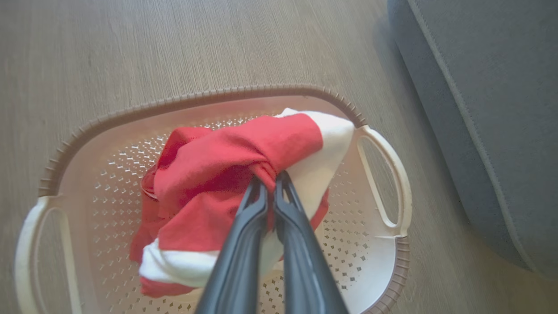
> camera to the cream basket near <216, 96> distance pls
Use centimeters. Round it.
20 centimetres.
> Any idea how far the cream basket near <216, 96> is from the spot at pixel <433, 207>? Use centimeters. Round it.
44 centimetres.
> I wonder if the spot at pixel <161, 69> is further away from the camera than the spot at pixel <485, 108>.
Yes.
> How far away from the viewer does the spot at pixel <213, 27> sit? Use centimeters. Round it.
38 centimetres.
